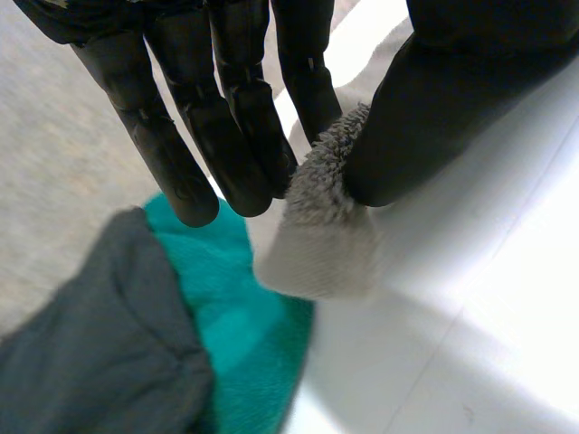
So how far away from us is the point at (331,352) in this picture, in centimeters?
21.9 centimeters.
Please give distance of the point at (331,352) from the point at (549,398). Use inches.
4.4 inches.
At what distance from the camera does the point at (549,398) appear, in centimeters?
13.9 centimeters.
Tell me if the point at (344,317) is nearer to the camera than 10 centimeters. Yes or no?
No.
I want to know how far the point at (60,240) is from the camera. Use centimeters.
56.1 centimeters.
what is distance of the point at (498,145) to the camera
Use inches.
9.3 inches.
